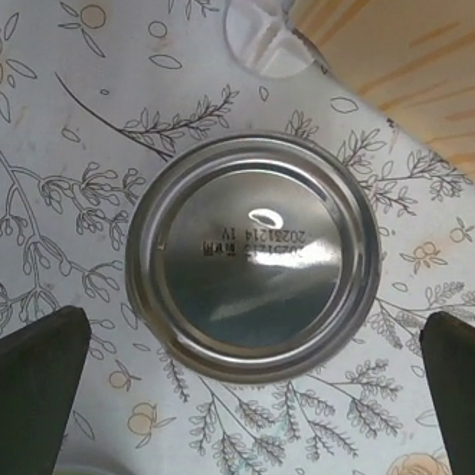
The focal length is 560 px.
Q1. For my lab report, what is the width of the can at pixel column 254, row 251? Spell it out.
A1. sixty-three millimetres

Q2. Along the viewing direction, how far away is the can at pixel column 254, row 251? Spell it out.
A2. one hundred thirty-seven millimetres

